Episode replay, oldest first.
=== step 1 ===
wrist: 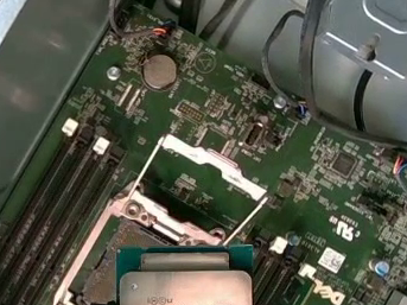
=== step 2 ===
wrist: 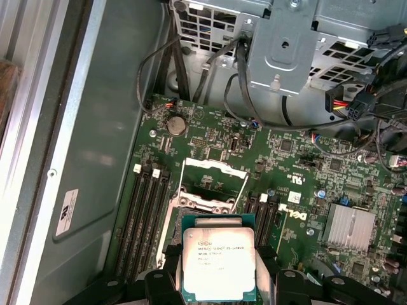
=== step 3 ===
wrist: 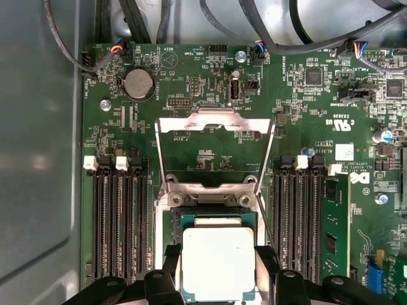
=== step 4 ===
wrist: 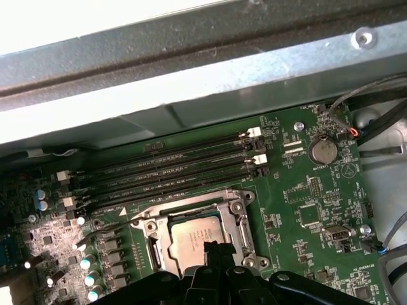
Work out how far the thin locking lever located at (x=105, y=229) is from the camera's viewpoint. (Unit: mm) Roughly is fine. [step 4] Around 200 millimetres.
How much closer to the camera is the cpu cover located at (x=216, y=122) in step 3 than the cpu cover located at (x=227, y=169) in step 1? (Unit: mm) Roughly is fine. 109 millimetres.
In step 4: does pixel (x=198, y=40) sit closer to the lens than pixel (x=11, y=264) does Yes.
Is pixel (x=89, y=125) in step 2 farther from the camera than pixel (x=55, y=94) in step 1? No.
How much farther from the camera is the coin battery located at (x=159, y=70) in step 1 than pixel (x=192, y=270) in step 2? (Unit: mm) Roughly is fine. 132 millimetres.
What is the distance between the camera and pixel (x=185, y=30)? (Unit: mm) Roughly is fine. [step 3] Around 192 millimetres.
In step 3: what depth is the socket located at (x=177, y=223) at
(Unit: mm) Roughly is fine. Around 154 millimetres.
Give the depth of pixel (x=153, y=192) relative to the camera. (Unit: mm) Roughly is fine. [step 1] Around 280 millimetres.
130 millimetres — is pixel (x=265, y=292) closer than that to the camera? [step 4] Yes.
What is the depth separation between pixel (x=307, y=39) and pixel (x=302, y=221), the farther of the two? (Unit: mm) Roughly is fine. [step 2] Around 80 millimetres.
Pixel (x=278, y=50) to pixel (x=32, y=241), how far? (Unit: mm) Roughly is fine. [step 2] Around 206 millimetres.
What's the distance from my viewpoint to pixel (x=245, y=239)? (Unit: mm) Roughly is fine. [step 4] Around 198 millimetres.
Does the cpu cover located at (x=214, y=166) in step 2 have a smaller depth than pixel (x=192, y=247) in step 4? No.
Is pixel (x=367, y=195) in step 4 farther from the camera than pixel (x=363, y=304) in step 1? No.
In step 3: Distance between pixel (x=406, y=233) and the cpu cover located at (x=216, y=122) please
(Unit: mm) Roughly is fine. Around 156 millimetres.
